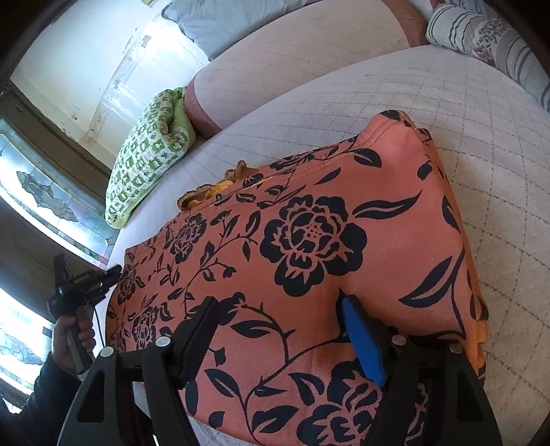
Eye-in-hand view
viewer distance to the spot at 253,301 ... 5 inches
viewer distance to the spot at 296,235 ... 6 inches
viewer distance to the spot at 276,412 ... 3 inches
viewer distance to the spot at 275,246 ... 6 inches
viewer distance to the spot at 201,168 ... 17 inches
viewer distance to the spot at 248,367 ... 4 inches
